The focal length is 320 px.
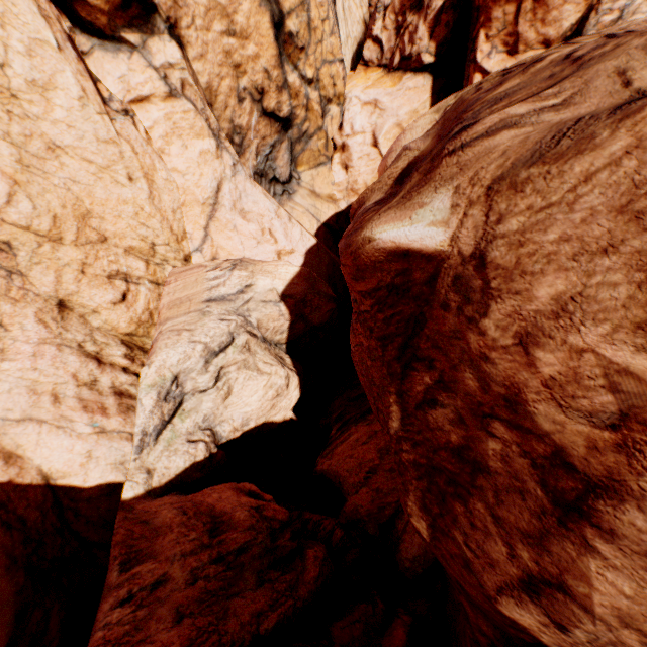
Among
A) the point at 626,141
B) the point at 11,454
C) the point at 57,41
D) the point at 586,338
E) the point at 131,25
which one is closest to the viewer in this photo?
the point at 586,338

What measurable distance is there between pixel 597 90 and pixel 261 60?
65.2 ft

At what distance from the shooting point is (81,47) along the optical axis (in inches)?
563

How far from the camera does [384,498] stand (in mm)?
12242

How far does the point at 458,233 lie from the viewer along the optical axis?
14.9 ft

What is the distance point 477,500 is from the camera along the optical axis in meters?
4.89

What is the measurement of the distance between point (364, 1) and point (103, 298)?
35.0 meters

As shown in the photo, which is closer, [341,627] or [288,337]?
[341,627]

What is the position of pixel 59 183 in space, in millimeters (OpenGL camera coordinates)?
(-9468, 5015, -11586)

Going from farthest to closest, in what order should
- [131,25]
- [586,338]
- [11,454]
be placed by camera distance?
1. [131,25]
2. [11,454]
3. [586,338]

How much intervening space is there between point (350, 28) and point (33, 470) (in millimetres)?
36541

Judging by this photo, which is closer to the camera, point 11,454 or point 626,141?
point 626,141

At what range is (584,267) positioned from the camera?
3471 millimetres

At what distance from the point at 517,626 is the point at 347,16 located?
124ft

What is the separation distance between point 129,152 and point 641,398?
17305 mm

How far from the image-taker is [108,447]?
1001 cm

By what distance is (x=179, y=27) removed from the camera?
49.3ft

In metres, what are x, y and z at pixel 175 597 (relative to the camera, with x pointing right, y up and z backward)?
(-3.19, -5.92, -6.97)

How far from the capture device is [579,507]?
362cm

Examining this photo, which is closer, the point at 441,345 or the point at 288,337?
the point at 441,345

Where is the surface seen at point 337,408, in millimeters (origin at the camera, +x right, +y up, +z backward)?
(714, -4468, -16922)

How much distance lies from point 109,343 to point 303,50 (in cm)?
2091

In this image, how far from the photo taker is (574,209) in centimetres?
364
